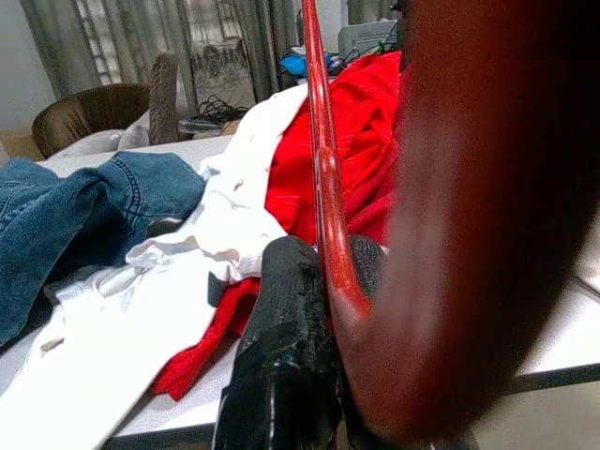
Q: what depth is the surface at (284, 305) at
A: 0.068 m
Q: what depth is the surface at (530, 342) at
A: 0.062 m
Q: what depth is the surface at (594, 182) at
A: 0.057 m
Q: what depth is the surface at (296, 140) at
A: 0.363 m
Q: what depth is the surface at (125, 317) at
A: 0.265 m
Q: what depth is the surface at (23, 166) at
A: 0.438 m
